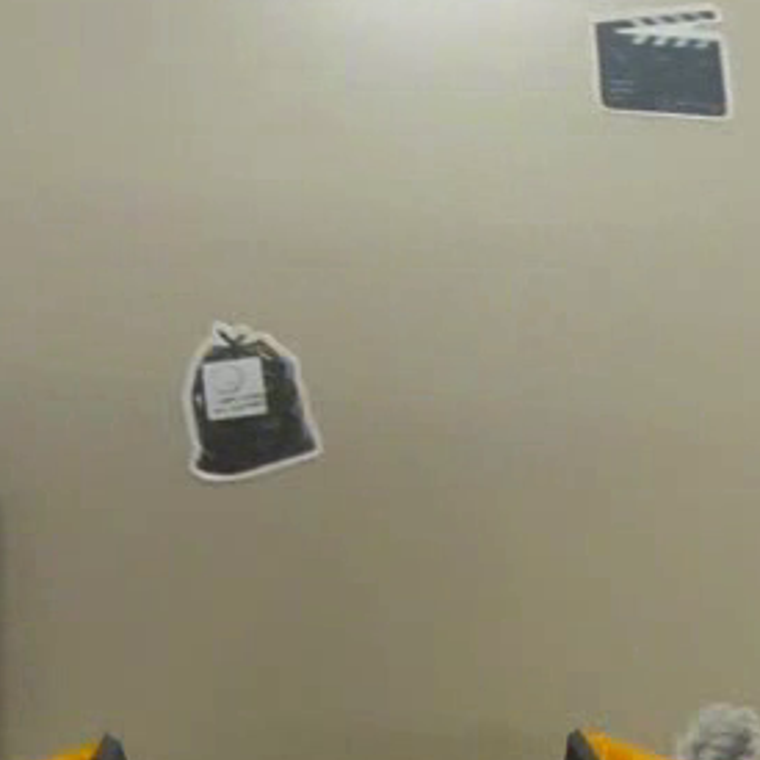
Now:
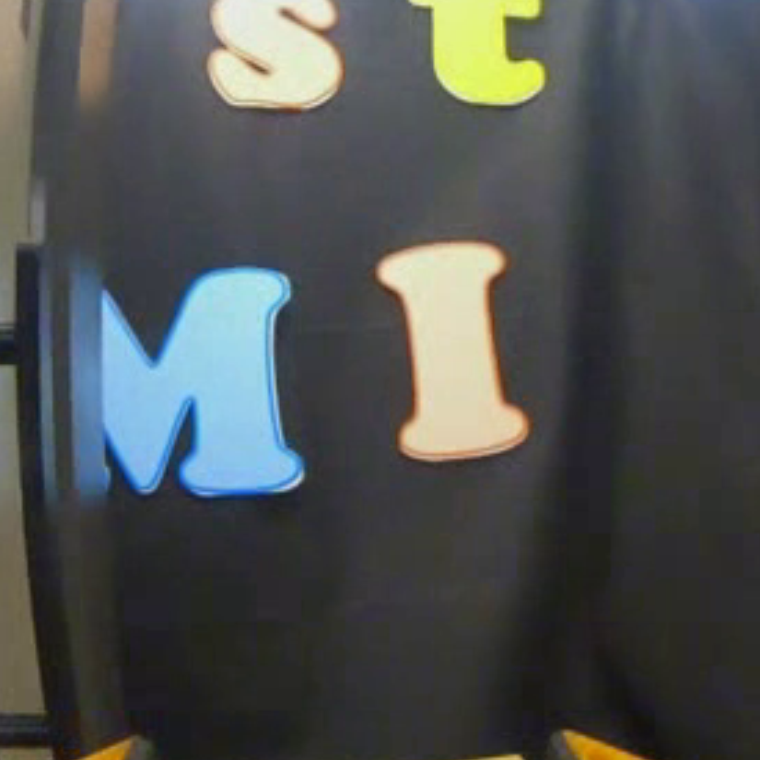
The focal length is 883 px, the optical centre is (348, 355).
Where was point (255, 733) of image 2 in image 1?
out of view
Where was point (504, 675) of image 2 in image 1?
out of view
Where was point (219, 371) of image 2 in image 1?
hidden
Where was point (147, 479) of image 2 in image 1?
hidden
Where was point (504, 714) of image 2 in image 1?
out of view
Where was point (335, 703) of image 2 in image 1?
out of view
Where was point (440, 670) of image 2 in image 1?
out of view
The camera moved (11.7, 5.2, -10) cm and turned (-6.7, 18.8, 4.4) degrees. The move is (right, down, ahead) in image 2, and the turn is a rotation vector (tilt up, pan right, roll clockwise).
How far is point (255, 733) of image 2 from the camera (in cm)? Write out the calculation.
Same point in image 1: out of view, so can't triangulate
Depth by eye ~ 99.3 cm
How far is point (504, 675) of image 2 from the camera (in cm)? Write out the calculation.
Same point in image 1: out of view, so can't triangulate
Depth by eye ~ 104.7 cm
